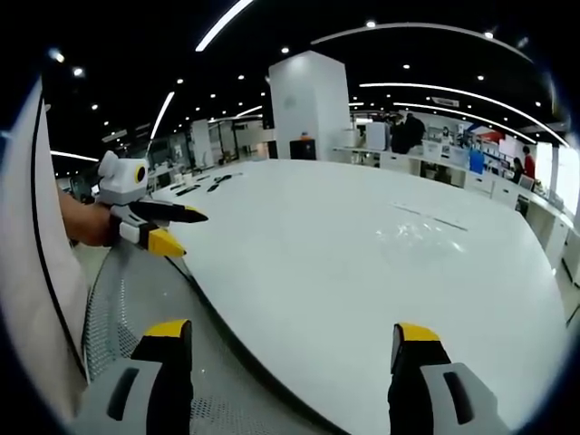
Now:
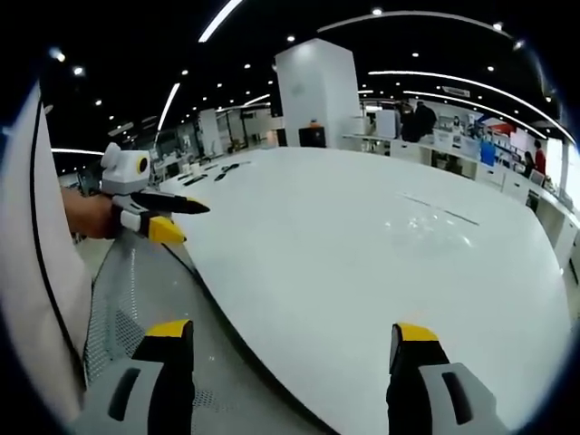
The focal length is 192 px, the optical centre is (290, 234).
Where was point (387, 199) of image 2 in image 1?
[377, 209]
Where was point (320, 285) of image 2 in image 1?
[315, 290]
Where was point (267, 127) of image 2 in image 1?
[258, 139]
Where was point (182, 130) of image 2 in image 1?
[174, 140]
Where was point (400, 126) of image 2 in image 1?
[389, 138]
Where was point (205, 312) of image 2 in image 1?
[202, 318]
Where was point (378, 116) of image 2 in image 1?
[368, 128]
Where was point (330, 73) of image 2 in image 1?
[322, 86]
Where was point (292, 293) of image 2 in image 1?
[288, 298]
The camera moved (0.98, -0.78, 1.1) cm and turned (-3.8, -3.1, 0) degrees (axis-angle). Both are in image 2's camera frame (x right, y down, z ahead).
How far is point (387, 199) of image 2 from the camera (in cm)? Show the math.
In image 1: (377, 209)
Lens distortion: too large to triangulate
Depth by eye ≈ 51.4 cm
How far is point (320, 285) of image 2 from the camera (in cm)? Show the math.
In image 1: (315, 290)
Lens distortion: small
Corrected for the turn = (315, 290) rotated by (3.8, 3.1, 0) degrees = (325, 277)
Disparity in y = 277 - 285 = -8 px, too small to triangulate
Depth by eye ≈ 28.7 cm
